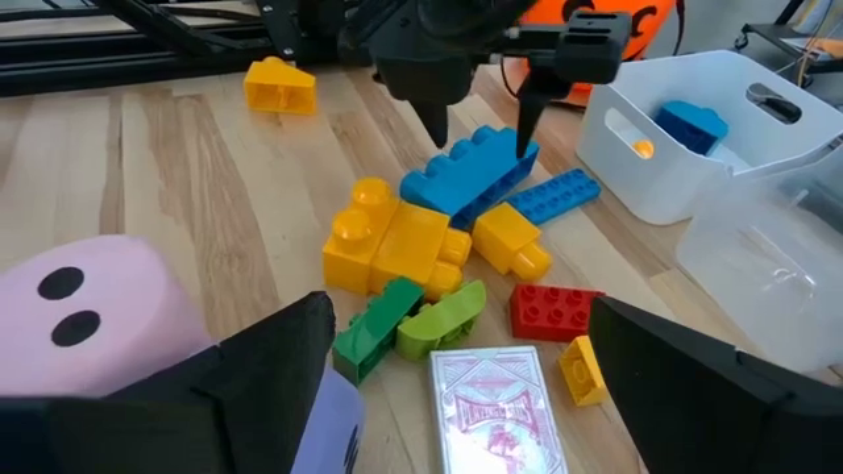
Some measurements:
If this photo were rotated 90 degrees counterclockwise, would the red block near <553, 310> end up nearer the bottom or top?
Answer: top
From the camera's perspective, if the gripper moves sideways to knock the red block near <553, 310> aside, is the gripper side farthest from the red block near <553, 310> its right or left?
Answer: left
